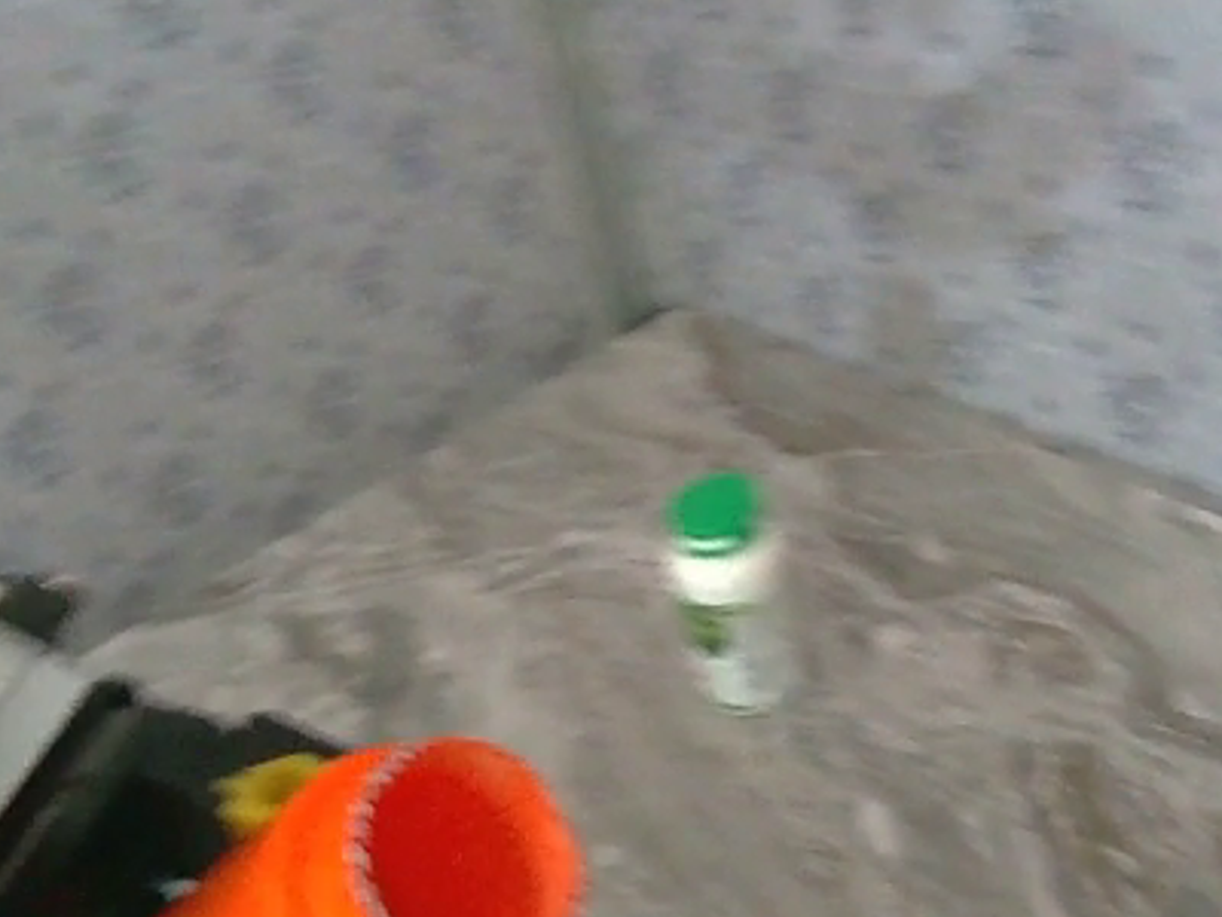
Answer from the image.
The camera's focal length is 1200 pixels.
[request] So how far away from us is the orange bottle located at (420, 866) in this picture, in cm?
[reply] Approx. 18.7 centimetres
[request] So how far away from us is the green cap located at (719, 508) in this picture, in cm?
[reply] Approx. 50.0 centimetres
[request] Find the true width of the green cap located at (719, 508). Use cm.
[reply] Approx. 3.9 centimetres
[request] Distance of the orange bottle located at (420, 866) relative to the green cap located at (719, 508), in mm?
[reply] Approx. 326 millimetres
